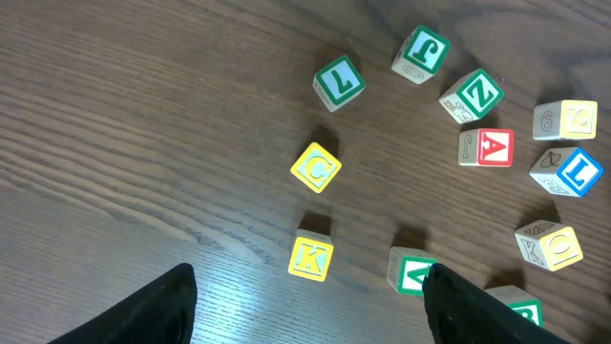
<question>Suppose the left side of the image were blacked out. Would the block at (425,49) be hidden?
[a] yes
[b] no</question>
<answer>[b] no</answer>
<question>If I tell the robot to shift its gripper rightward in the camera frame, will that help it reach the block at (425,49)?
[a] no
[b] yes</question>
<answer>[b] yes</answer>
